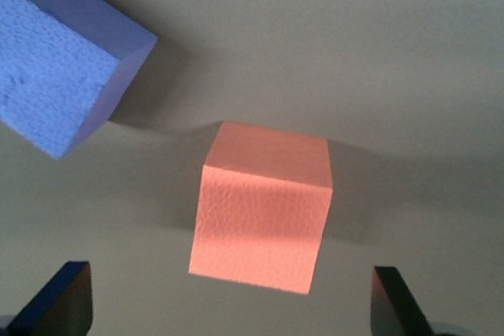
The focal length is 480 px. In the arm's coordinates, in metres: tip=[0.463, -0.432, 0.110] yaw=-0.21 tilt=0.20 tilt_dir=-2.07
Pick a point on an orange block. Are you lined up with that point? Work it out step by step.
Orange block: pixel (264, 197)
Where the gripper would land: (245, 213)
Offset right in the image ≈ 0.008 m
Offset up in the image ≈ 0.009 m
Image right, in the arm's axes = (cos(yaw), sin(yaw)) = (cos(-0.21), sin(-0.21)) = (0.978, -0.208)
Image up, in the arm's axes = (-sin(yaw), cos(yaw)) = (0.208, 0.978)
Move = offset right * image right + offset up * image up = 0.008 * (0.978, -0.208) + 0.009 * (0.208, 0.978) = (0.010, 0.007) m
New position = tip + move = (0.463, -0.432) + (0.010, 0.007) = (0.473, -0.425) m
Distance to move = sqrt(0.010^2 + 0.007^2) = 0.012 m
Lined up (within 0.02 m)? 0.012 < 0.02, so yes
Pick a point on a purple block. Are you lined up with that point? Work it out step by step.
Purple block: pixel (52, 60)
Where the gripper would land: (245, 213)
Offset right in the image ≈ -0.082 m
Offset up in the image ≈ 0.072 m
Image right, in the arm's axes = (cos(yaw), sin(yaw)) = (cos(-0.21), sin(-0.21)) = (0.978, -0.208)
Image up, in the arm's axes = (-sin(yaw), cos(yaw)) = (0.208, 0.978)
Move = offset right * image right + offset up * image up = -0.082 * (0.978, -0.208) + 0.072 * (0.208, 0.978) = (-0.065, 0.087) m
New position = tip + move = (0.463, -0.432) + (-0.065, 0.087) = (0.398, -0.345) m
Distance to move = sqrt((-0.065)^2 + 0.087^2) = 0.109 m
Lined up (within 0.02 m)? 0.109 >= 0.02, so no
